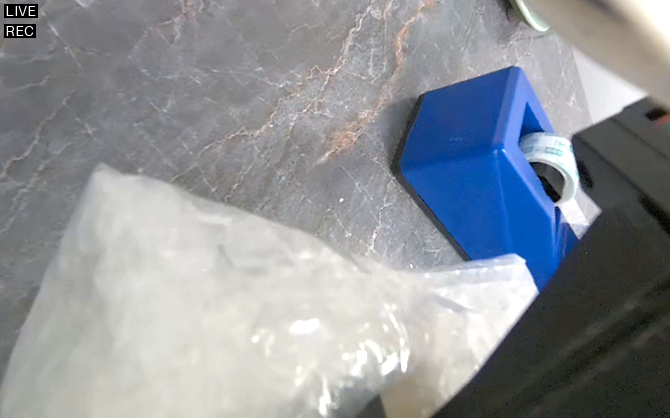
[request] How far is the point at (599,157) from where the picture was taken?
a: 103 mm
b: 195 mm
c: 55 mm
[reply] a: 103 mm
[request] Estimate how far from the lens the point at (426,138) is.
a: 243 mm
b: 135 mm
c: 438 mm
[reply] a: 243 mm
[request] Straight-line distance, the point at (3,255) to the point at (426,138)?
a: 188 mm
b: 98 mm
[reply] a: 188 mm
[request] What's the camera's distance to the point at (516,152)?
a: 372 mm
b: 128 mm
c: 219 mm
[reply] c: 219 mm
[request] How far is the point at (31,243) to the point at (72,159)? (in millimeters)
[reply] 25 mm
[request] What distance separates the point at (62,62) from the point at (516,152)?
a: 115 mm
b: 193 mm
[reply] b: 193 mm
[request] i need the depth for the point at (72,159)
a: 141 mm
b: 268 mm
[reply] a: 141 mm
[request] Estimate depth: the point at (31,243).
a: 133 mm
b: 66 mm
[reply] a: 133 mm
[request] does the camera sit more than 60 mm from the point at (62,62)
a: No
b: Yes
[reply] b: Yes
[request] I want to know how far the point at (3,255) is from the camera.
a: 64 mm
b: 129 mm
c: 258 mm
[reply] b: 129 mm
